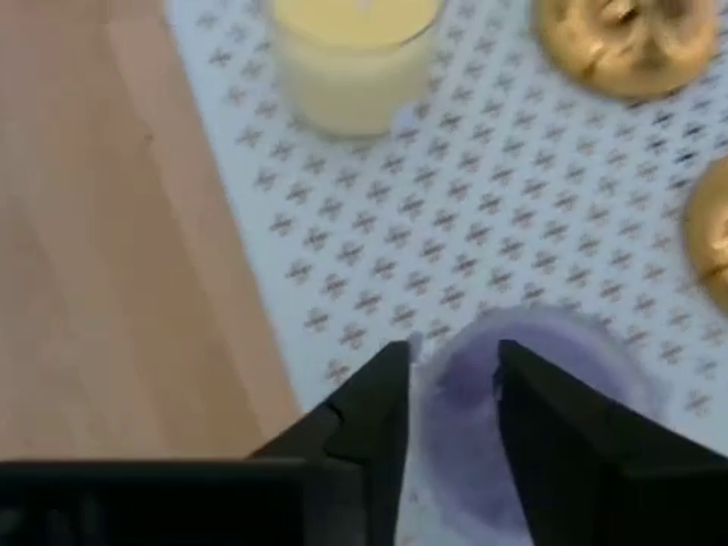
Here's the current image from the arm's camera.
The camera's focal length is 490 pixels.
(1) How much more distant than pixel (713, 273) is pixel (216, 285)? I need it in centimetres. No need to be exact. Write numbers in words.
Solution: fifteen centimetres
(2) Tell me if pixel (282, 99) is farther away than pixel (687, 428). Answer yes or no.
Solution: yes
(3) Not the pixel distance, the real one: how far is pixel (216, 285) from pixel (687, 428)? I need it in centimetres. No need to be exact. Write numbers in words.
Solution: twenty-four centimetres
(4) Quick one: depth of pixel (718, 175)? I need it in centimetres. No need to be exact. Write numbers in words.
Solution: fifteen centimetres
